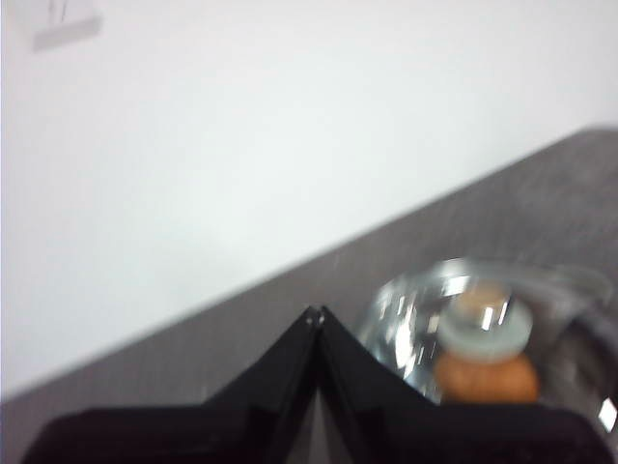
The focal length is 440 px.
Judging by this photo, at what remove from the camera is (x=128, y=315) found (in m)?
0.739

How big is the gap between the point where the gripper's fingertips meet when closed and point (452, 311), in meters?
0.248

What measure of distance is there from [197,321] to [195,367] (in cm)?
11.1

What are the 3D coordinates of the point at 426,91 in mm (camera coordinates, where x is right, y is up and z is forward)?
(205, 263, 818)

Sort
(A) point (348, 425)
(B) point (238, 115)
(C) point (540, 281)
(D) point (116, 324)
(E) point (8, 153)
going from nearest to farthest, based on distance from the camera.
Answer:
(A) point (348, 425) < (C) point (540, 281) < (E) point (8, 153) < (B) point (238, 115) < (D) point (116, 324)

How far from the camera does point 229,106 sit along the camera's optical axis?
0.673m

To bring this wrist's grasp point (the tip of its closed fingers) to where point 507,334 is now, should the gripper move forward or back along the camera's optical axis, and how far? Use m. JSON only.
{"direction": "forward", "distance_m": 0.213}

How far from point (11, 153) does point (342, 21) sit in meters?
0.514

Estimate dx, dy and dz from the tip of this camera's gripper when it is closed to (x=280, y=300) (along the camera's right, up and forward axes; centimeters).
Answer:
(-6.1, -8.9, 61.7)

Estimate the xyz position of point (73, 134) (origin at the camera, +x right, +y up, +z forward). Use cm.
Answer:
(-32.7, 13.2, 59.5)

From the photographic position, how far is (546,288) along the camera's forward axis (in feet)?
1.420

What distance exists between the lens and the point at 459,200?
89.4 cm

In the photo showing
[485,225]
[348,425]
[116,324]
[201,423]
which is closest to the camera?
[201,423]

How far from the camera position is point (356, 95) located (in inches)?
29.90

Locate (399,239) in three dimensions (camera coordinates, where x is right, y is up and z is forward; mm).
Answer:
(156, -12, 823)

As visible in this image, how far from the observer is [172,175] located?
2.214 ft

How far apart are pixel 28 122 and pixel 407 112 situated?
0.603 meters

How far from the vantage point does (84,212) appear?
640mm

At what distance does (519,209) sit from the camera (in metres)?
0.809

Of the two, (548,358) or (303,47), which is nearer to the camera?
(548,358)

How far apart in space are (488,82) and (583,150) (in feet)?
0.891

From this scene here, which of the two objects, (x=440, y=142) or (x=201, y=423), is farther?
(x=440, y=142)

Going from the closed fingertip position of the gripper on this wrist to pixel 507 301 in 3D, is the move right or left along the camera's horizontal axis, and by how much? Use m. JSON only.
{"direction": "right", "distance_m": 0.154}

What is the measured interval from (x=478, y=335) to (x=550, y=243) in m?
0.435

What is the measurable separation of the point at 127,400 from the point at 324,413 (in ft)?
2.040

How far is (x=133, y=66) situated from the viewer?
59.5 centimetres

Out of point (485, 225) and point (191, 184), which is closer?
point (191, 184)
